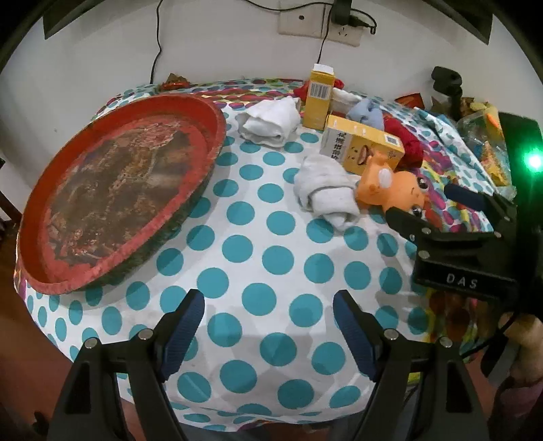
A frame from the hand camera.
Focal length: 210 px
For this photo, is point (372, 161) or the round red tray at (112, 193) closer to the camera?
point (372, 161)
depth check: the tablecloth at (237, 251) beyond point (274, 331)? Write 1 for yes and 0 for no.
1
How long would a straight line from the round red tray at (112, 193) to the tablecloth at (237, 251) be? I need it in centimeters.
17.1 centimeters
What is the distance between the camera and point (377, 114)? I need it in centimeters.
22.6 centimeters
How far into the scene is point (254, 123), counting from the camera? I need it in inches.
8.2 inches
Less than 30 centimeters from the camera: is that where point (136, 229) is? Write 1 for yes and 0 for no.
1
